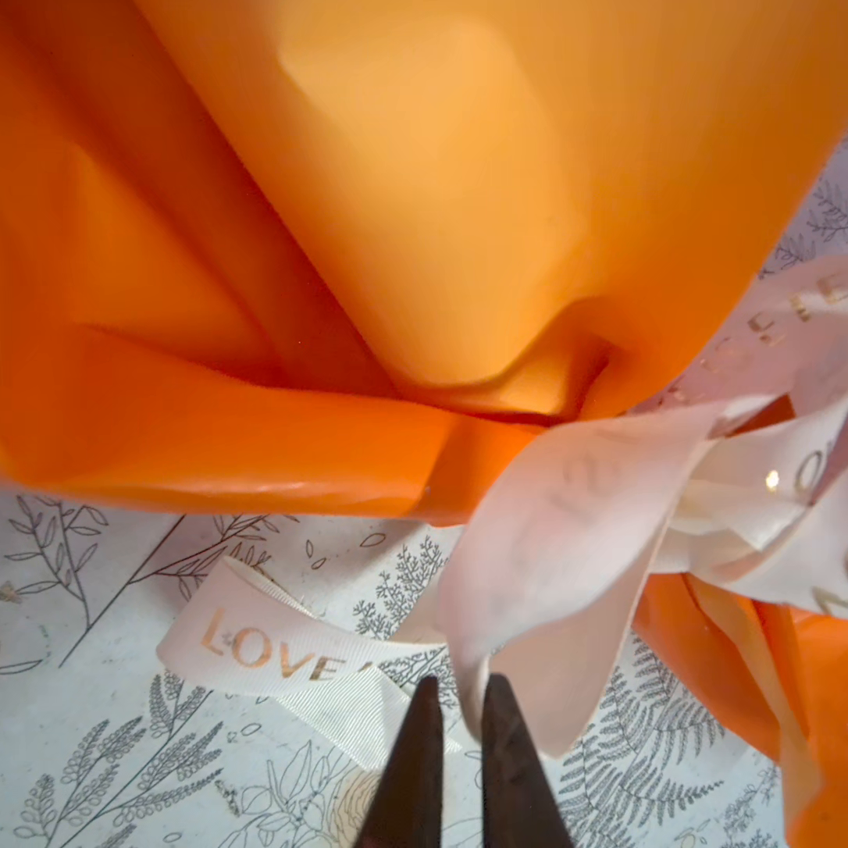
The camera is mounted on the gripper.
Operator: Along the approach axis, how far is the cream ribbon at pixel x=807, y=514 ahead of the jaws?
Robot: About 15 millimetres.
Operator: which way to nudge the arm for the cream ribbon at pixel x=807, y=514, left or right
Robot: Right.
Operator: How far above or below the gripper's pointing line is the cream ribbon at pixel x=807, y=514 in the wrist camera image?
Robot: Up: 27 millimetres.
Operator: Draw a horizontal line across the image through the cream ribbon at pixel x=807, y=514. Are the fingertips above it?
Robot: No.
